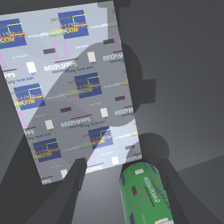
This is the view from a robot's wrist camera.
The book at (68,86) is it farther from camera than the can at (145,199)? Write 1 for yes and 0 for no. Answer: 1
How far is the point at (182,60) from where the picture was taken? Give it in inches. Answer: 7.8 in
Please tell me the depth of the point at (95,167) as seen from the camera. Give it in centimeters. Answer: 20.5 cm
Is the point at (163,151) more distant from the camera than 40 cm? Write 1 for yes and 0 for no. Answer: 0
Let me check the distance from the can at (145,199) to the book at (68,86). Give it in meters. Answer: 0.174 m
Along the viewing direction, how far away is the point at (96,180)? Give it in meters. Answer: 0.221 m
